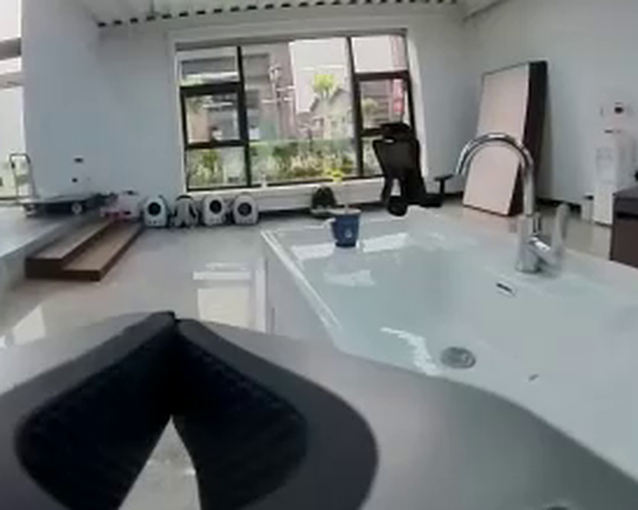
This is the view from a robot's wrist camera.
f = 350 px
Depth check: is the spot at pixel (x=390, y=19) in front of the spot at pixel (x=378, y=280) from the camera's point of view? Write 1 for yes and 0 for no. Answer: 0
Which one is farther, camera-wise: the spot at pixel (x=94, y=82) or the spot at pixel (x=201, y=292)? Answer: the spot at pixel (x=94, y=82)
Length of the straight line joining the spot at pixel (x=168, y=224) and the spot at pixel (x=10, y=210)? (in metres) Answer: approximately 2.10 meters
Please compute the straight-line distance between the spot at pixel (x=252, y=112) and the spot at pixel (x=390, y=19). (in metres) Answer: approximately 2.28 meters
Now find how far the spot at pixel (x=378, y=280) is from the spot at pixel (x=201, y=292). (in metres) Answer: approximately 1.83 meters
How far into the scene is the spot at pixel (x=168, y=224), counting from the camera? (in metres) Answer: approximately 4.07 meters
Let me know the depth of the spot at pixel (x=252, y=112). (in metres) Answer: approximately 4.33 meters
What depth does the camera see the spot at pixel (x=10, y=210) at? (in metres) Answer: approximately 3.24 meters
